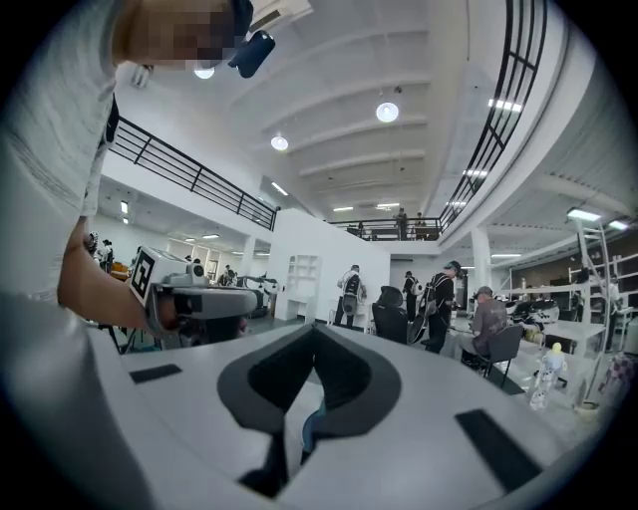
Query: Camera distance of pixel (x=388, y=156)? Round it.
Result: Somewhere near 477 centimeters.
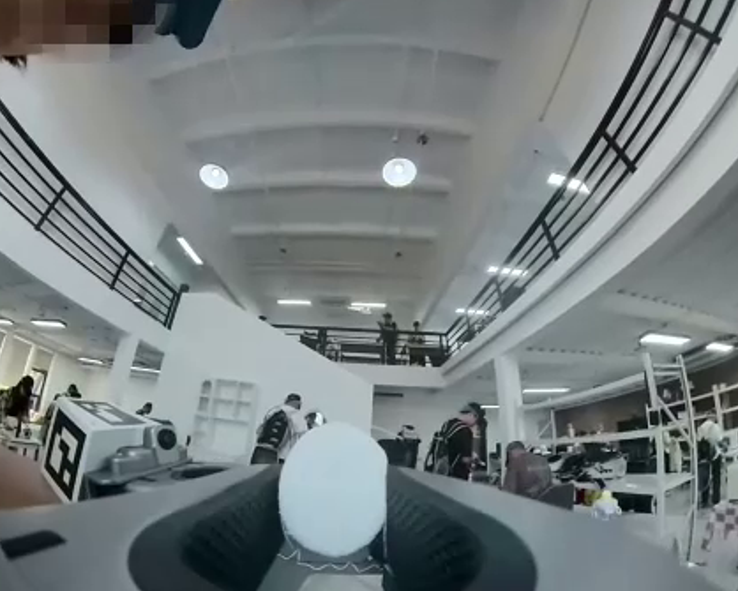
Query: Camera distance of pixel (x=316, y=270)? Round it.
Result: Somewhere near 788 centimeters.
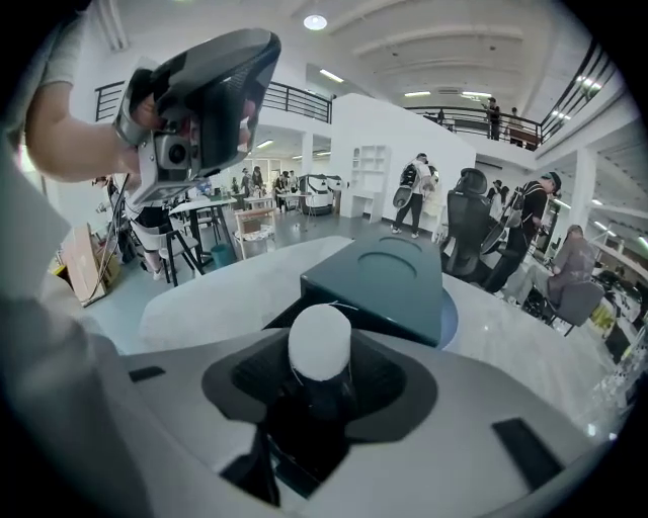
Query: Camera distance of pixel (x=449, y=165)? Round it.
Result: Somewhere near 234 centimeters.
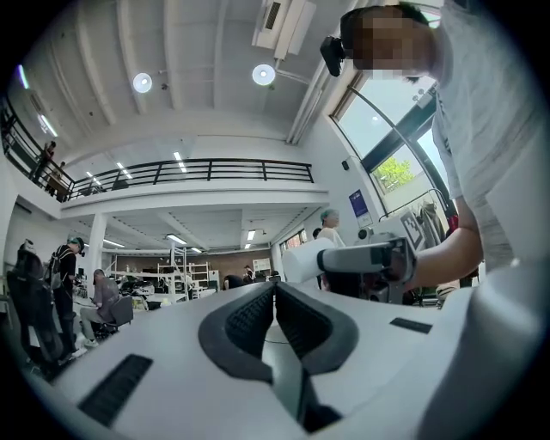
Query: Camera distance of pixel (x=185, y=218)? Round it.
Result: Somewhere near 314 centimeters.
